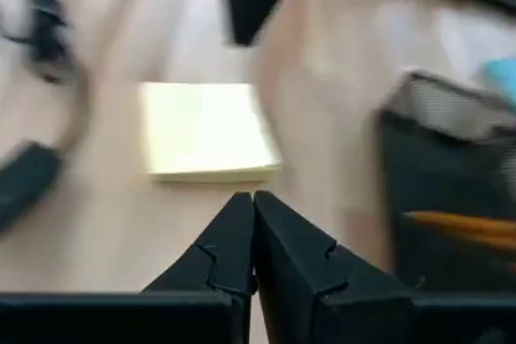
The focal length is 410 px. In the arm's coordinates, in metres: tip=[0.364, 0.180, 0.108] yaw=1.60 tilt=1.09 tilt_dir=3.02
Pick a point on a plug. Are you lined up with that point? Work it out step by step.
Plug: at (11, 182)
Spot straight below the gripper: (178, 337)
Gap right in the image ≈ -0.091 m
Gap up in the image ≈ 0.060 m
Image right, in the arm's axes = (cos(yaw), sin(yaw)) = (cos(1.60), sin(1.60)) = (-0.029, 1.000)
Image up, in the arm's axes = (-sin(yaw), cos(yaw)) = (-1.000, -0.029)
Move = gap right × image right + gap up × image up = -0.091 × (-0.029, 1.000) + 0.060 × (-1.000, -0.029) = (-0.057, -0.093) m
New position = tip + move = (0.364, 0.180) + (-0.057, -0.093) = (0.307, 0.087) m
Distance to move = √((-0.057)² + (-0.093)²) = 0.109 m
Lined up (within 0.02 m)? 0.109 ≥ 0.02, so no
